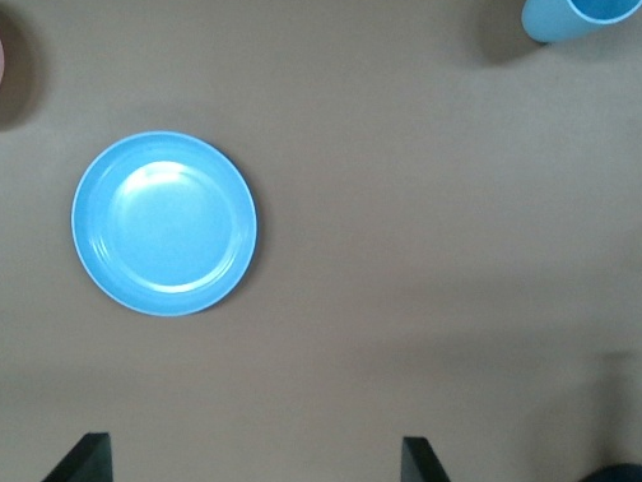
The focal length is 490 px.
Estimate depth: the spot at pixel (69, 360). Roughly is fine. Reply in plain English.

552 millimetres or so.

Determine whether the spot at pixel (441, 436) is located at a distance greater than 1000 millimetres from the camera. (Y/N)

N

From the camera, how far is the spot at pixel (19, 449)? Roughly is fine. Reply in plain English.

About 560 millimetres.

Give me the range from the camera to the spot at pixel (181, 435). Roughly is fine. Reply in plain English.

About 571 millimetres from the camera.

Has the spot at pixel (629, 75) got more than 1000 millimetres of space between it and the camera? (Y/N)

N

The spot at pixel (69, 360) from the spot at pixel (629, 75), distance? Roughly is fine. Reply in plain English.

About 702 millimetres apart.

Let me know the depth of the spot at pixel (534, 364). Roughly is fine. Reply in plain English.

I'd say 588 millimetres.

